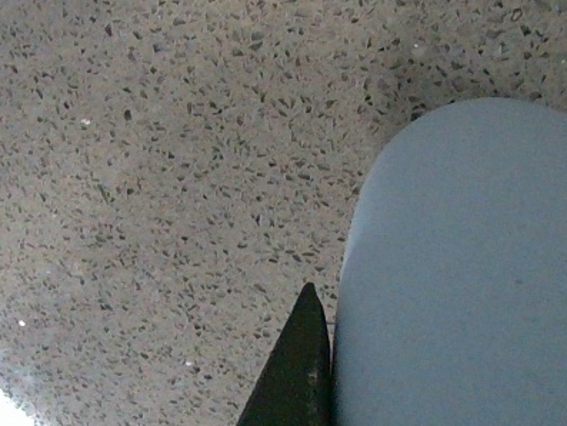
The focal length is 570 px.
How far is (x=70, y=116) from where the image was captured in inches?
7.03

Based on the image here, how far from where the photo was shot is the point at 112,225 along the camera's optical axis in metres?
0.191

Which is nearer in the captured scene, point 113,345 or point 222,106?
point 222,106

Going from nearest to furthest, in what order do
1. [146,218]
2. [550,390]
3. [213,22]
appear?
[550,390], [213,22], [146,218]

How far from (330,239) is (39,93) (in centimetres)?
10.3

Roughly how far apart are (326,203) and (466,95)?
48 mm

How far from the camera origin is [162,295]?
19.7cm

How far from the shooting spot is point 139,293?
0.200 m

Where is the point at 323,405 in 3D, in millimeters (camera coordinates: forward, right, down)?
(71, 5, 24)

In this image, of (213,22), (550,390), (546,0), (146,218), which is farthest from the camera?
(146,218)

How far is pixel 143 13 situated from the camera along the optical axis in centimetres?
15.7

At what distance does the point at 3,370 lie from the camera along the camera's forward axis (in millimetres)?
244

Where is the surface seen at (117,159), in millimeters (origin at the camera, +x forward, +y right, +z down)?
(179, -53, -17)

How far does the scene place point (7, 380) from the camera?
9.68 inches

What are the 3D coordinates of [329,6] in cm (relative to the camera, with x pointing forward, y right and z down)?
(14.1, 1.1, -5.2)

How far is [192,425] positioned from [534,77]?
0.558ft

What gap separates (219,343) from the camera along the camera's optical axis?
0.198m

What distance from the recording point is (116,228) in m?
0.191

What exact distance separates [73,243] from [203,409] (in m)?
0.077

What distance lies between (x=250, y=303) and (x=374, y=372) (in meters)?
0.113

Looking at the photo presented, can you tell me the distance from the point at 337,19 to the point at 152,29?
53 millimetres

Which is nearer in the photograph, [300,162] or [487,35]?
[487,35]

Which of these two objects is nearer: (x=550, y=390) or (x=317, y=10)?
(x=550, y=390)
